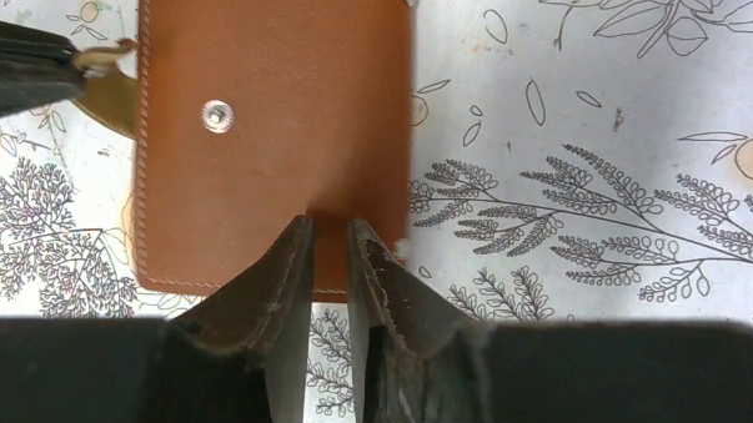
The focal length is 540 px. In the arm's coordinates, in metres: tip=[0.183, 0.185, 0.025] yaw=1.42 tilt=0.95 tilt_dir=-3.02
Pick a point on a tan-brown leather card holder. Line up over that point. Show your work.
Tan-brown leather card holder: at (274, 130)
Where the gripper would land: (334, 229)
Gap right in the picture ~ -0.015 m
Gap up in the picture ~ 0.028 m
Picture right, in the arm's axes = (cos(yaw), sin(yaw)) = (cos(1.42), sin(1.42)) = (0.150, 0.989)
Picture up, in the arm's axes = (-sin(yaw), cos(yaw)) = (-0.989, 0.150)
Move = gap right * picture right + gap up * picture up = -0.015 * (0.150, 0.989) + 0.028 * (-0.989, 0.150) = (-0.030, -0.011) m
New position = tip + move = (0.183, 0.185) + (-0.030, -0.011) = (0.153, 0.174) m
Distance to move = sqrt((-0.030)**2 + (-0.011)**2) = 0.032 m
Lined up to begin with (within 0.02 m)? 0.032 >= 0.02, so no
